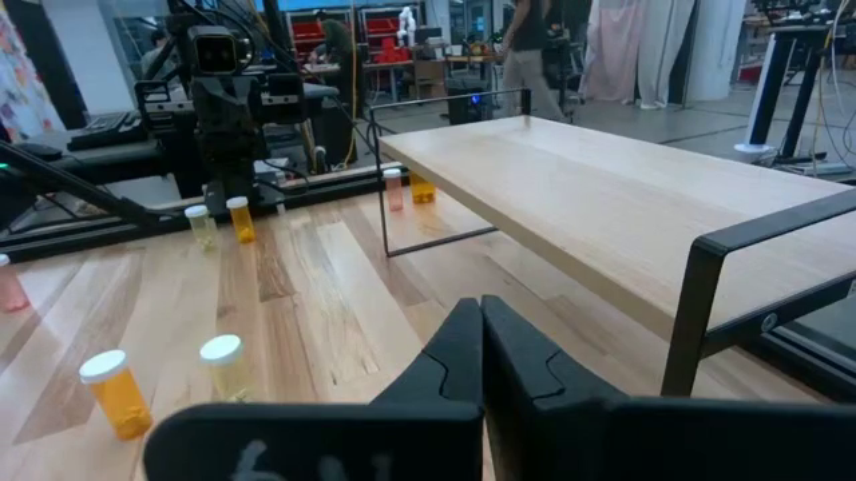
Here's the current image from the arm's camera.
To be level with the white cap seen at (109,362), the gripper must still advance 14.8 cm.
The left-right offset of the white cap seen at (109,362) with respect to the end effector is 23.2 cm left.
